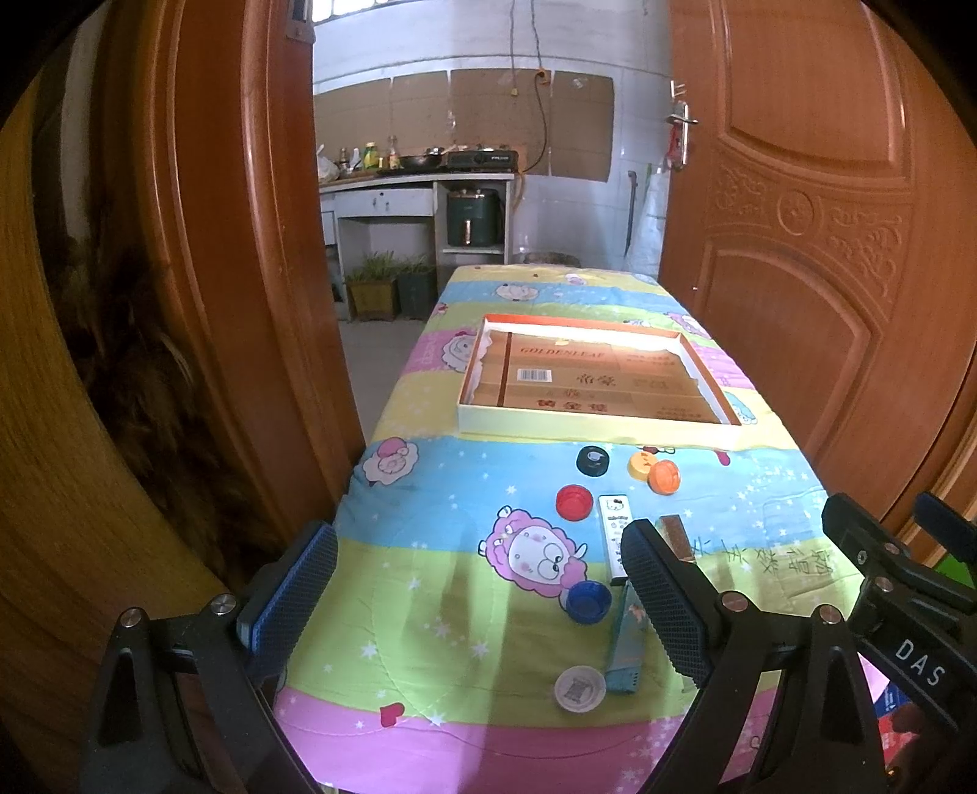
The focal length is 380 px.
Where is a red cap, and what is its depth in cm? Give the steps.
Pixel: (574, 502)
Endpoints: (555, 502), (593, 502)
Size in pixels = 593 − 555 = 38 px
Real size ≈ 3.1 cm
Distance = focal length × real size ÷ size in pixels = 380 × 3.1 ÷ 38 = 31.0 cm
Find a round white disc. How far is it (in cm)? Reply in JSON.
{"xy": [581, 689], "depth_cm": 18.2}
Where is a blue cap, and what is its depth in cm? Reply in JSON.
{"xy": [588, 600], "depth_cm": 22.5}
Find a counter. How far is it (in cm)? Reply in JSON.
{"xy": [428, 617], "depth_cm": 22.5}
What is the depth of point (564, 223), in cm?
191.1
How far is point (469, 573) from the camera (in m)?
0.254
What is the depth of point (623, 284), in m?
0.787
